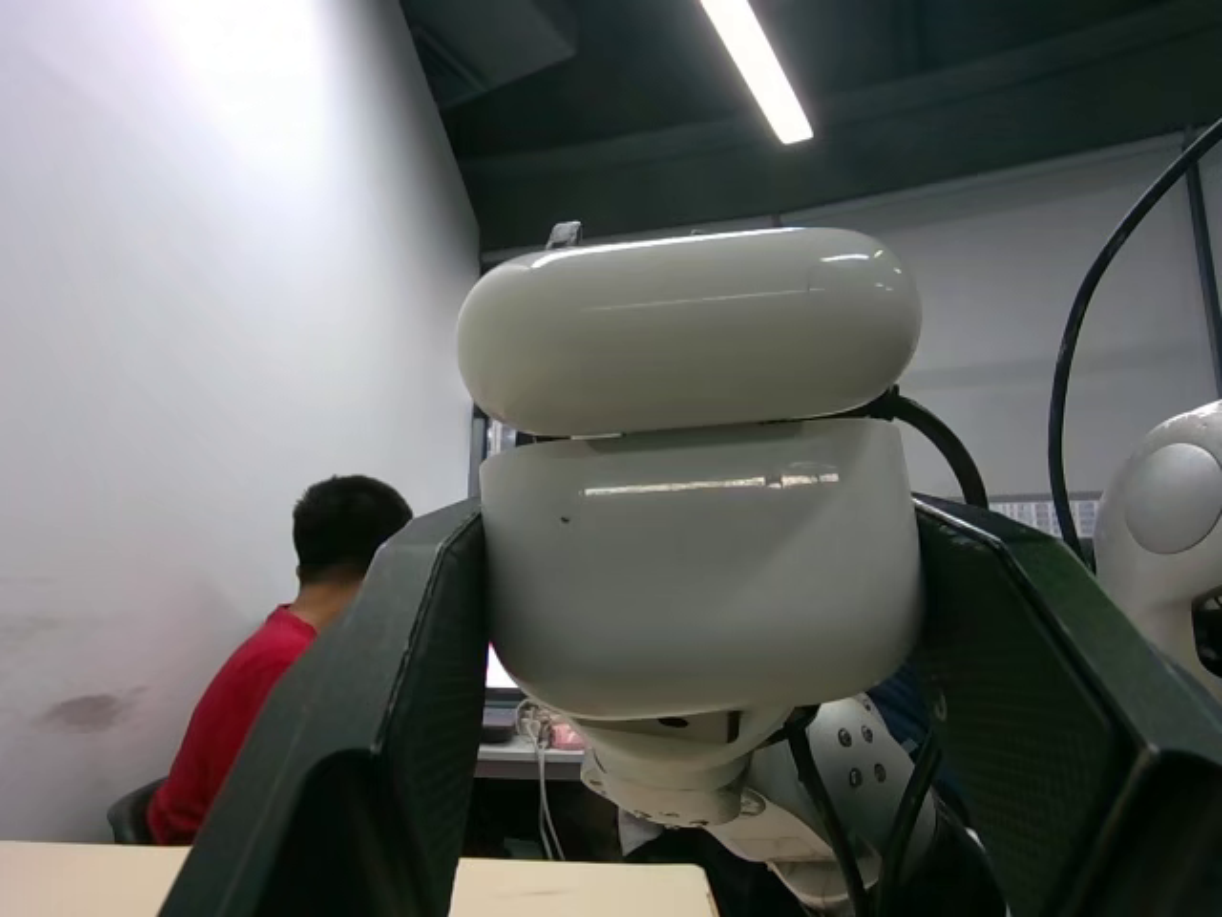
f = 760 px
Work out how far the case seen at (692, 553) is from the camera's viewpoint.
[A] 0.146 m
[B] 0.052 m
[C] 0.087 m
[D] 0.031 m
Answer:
C
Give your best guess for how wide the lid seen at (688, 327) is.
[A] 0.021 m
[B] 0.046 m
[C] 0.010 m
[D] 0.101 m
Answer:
A
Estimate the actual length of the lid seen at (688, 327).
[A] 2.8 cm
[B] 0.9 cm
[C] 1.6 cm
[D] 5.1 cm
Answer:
D
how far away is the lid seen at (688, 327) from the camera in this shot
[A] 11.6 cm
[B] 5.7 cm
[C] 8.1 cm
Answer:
C
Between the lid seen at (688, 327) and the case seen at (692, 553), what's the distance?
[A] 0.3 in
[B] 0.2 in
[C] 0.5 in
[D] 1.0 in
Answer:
D
